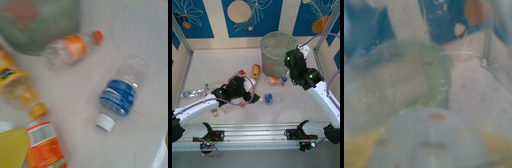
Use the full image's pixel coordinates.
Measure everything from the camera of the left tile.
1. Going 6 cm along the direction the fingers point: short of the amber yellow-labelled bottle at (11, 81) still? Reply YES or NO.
YES
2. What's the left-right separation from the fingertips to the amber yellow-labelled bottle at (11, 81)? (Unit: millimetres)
left: 151
